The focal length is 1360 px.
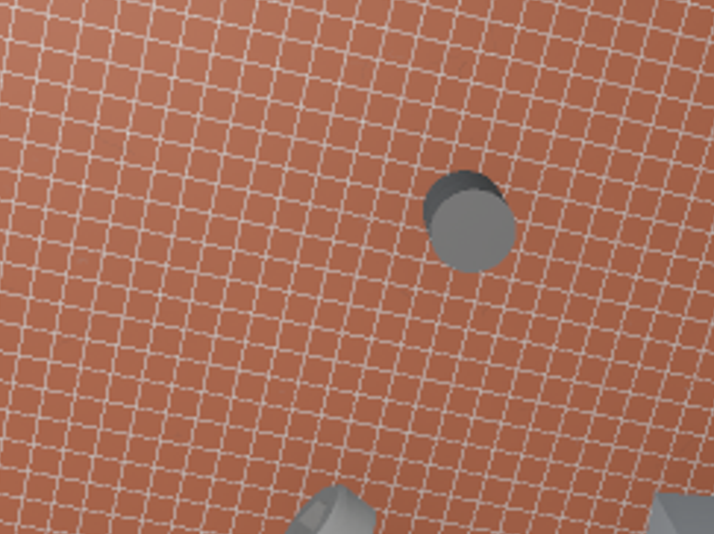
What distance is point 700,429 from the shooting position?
436 millimetres

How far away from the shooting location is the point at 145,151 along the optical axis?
0.40m

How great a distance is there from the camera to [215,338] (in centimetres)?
42.0

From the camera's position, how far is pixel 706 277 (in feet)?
1.38

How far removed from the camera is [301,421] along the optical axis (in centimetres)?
42.9

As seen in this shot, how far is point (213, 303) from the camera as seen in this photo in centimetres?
41.6
